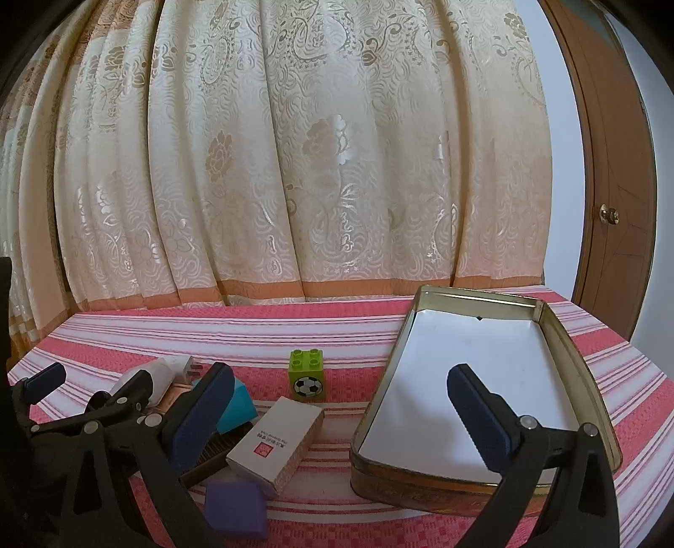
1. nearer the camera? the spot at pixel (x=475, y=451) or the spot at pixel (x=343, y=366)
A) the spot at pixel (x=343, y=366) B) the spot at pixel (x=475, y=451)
B
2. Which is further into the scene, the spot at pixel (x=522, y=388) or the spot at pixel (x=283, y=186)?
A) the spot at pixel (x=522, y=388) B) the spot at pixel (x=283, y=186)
B
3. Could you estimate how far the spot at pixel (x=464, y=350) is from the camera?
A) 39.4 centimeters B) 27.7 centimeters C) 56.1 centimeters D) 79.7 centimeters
B
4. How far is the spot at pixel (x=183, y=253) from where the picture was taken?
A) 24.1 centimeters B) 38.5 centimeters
B
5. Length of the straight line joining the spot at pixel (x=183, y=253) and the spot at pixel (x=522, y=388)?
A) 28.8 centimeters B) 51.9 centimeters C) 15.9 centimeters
B
